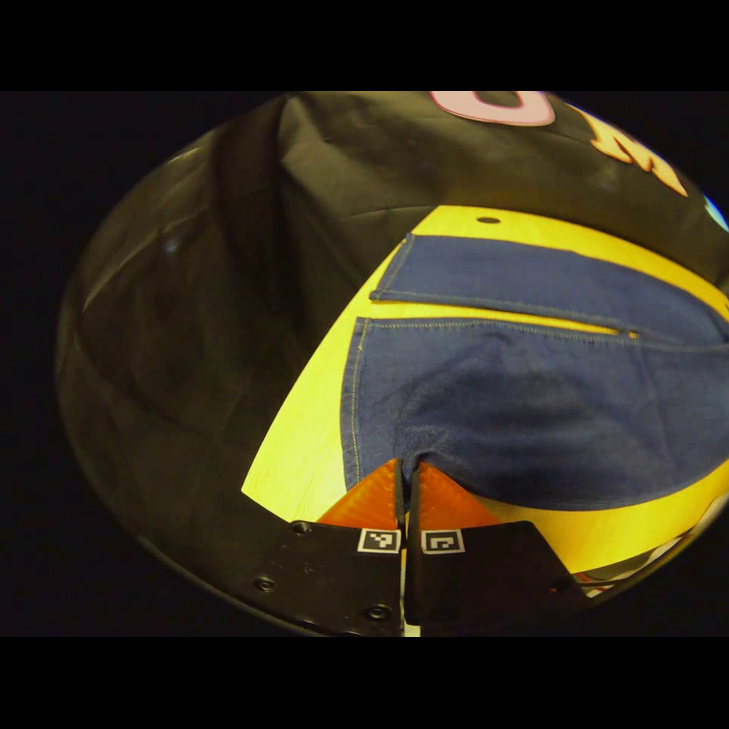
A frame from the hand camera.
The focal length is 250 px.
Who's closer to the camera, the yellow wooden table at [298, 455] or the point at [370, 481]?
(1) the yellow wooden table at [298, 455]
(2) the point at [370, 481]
(2) the point at [370, 481]

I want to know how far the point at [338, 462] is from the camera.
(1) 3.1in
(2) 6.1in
(2) 6.1in

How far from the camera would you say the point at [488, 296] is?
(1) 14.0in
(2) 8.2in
(2) 8.2in

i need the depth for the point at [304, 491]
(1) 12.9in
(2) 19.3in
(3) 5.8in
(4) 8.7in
(3) 5.8in

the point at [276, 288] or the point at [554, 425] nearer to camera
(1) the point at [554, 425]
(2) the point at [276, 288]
(1) the point at [554, 425]

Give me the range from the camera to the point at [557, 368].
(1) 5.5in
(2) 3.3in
(1) 5.5in

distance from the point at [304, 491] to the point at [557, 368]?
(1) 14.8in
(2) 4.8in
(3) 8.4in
(3) 8.4in

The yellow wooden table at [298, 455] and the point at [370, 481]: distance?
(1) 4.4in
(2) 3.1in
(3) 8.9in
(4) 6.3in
(2) 3.1in

